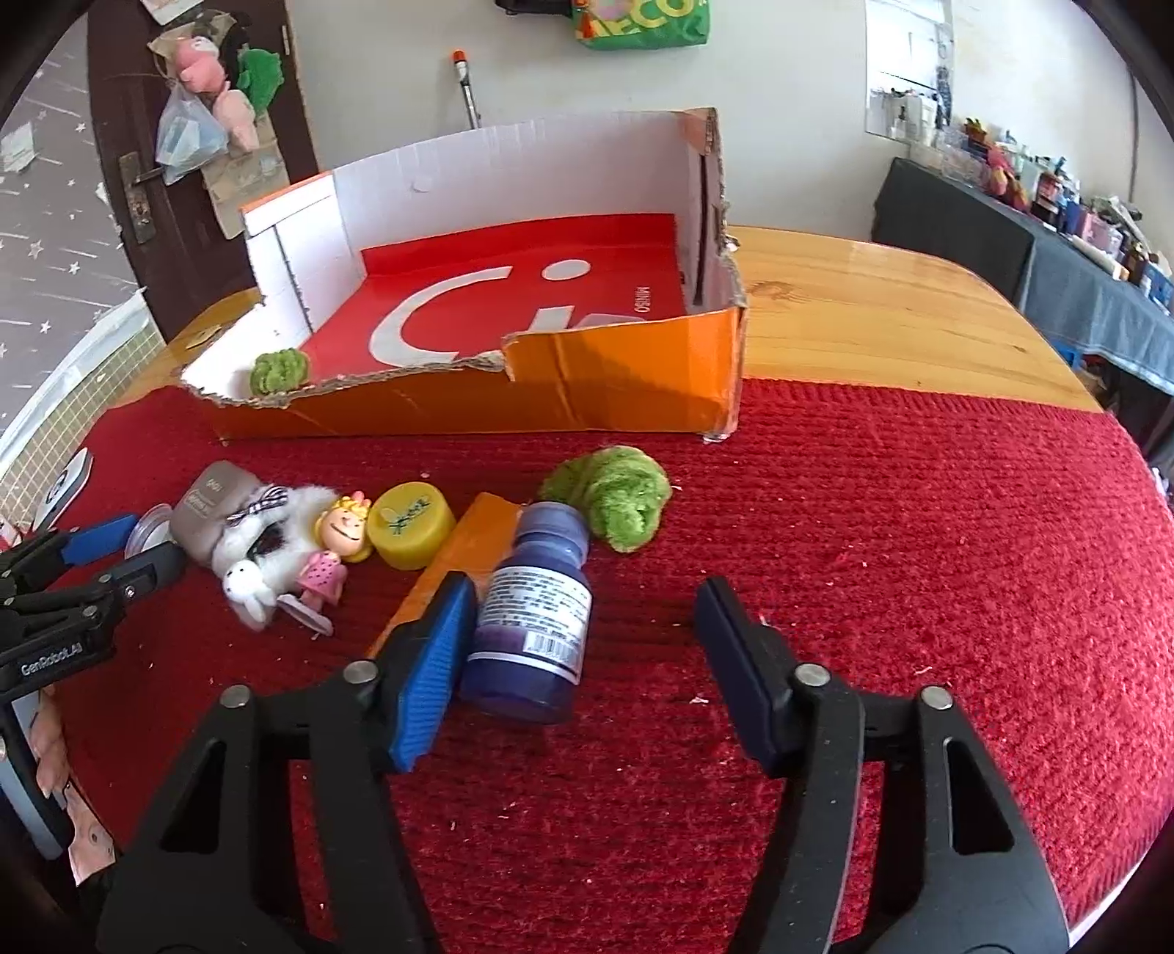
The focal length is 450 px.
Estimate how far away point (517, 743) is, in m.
0.103
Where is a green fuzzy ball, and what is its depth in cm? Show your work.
Location: (617, 488)
Opposite edges: (570, 460), (659, 521)
Apparent size = √((659 − 570)² + (521 − 460)²) = 108 px
Actual size ≈ 3.6 cm
Depth = focal length × actual size / apparent size = 450 × 3.6 / 108 = 15.0 cm
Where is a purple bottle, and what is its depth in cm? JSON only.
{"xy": [523, 667], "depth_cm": 9.3}
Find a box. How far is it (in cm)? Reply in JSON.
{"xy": [381, 256], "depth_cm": 32.3}
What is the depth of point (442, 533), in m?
0.140
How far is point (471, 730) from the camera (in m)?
0.105
